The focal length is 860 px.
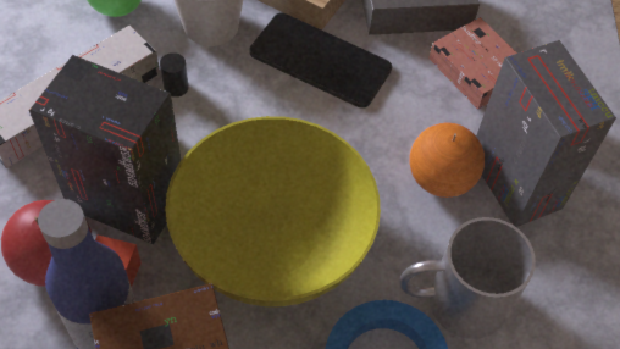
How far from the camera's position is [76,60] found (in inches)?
29.76

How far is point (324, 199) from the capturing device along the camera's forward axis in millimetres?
865

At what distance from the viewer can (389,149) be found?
92.0 cm

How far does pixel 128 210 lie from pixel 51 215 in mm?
208

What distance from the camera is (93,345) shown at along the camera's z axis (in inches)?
28.28

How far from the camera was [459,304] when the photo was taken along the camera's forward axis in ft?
2.488

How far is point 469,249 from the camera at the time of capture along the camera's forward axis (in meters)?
0.813

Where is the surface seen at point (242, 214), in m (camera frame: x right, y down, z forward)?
(-0.068, 0.040, 0.864)

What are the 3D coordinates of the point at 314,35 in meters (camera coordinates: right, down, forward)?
(0.005, -0.158, 0.989)

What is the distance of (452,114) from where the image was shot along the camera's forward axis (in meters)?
0.949

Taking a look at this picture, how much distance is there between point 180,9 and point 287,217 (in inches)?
10.30

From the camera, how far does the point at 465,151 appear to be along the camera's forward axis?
33.04 inches

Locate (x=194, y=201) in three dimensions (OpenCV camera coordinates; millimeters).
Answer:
(-111, 27, 837)

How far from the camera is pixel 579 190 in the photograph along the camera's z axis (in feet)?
2.959
